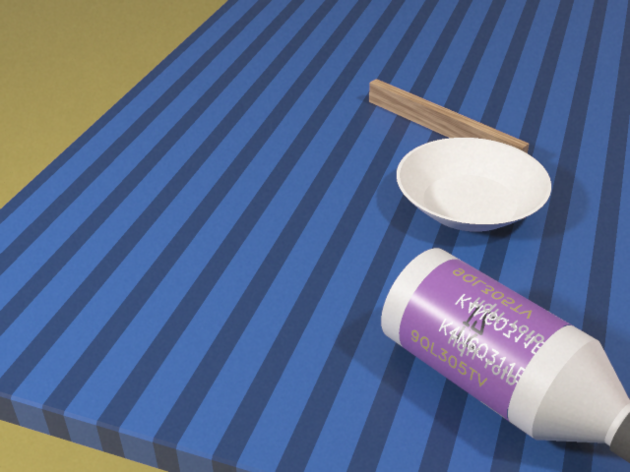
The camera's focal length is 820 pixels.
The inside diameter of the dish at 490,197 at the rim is 0.116 m.
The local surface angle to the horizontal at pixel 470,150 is 48 degrees.
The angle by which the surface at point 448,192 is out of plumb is 90 degrees.
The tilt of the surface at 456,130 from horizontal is 90 degrees.
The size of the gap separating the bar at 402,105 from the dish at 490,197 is 0.011 m.
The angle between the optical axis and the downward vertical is 52 degrees.
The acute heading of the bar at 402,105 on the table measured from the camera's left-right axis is 44 degrees.
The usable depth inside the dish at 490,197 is 0.022 m.
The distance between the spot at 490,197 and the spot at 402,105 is 0.150 m.
